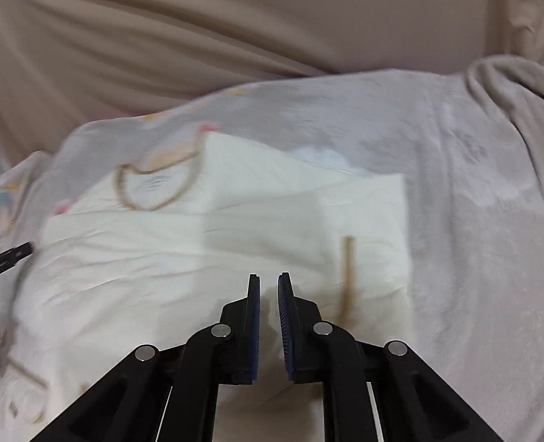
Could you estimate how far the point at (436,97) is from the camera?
I'd say 286 mm.

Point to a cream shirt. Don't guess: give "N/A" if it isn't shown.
(224,241)

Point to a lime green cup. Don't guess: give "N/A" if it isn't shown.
N/A

